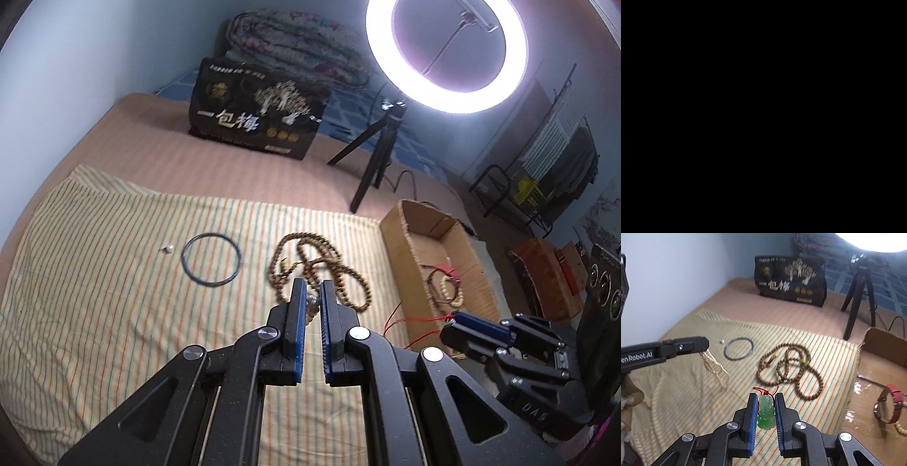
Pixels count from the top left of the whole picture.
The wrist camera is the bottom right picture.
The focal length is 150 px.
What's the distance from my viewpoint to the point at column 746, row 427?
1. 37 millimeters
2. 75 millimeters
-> 2
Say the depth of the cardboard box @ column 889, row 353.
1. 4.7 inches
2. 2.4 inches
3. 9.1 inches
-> 3
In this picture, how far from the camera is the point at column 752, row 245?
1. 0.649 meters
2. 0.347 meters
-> 1
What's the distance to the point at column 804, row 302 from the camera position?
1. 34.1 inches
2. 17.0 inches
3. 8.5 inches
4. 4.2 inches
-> 2
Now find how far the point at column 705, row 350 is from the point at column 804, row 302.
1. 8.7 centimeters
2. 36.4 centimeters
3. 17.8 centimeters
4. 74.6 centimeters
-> 2
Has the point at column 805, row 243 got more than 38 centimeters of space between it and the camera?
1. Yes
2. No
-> 1
